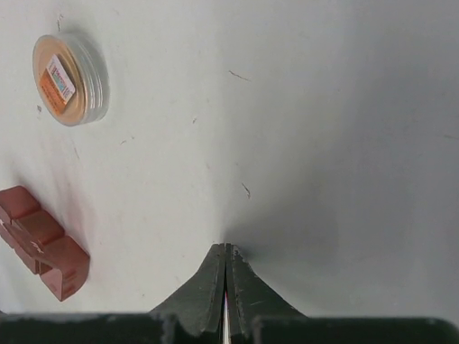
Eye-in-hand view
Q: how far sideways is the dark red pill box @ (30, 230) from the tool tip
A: 0.131 metres to the left
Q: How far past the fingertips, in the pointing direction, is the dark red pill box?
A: about 0.055 metres
